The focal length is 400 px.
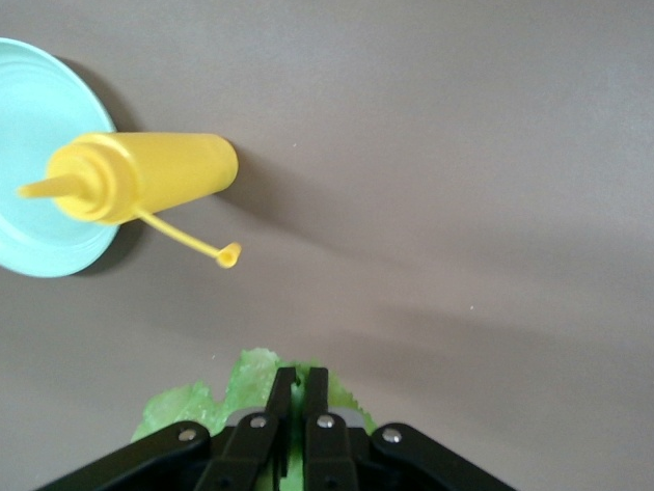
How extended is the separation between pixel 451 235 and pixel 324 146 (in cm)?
12.1

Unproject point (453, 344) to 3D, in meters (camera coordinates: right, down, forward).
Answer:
(0.107, 0.084, 0.340)

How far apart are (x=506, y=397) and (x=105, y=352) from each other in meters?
0.391

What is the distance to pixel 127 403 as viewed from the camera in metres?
0.428

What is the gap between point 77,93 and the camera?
1.079ft

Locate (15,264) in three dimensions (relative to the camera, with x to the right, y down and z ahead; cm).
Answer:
(-29.2, 1.8, 37.4)

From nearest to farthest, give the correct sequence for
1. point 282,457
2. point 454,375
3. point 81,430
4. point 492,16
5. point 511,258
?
point 282,457, point 492,16, point 511,258, point 454,375, point 81,430

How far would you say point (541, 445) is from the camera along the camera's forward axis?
0.351 metres

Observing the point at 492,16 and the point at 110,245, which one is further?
the point at 110,245

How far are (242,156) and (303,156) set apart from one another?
52mm

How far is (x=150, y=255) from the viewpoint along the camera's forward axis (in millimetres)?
373

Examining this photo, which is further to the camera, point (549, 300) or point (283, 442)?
point (549, 300)

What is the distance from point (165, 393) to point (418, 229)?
8.46 inches

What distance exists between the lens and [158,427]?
17.5cm

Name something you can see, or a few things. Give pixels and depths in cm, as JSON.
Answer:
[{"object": "leaf", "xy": [235, 390], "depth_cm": 16.7}]

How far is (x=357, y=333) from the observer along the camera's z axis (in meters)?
0.353

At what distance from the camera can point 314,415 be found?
0.400 feet

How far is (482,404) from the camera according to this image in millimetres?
350
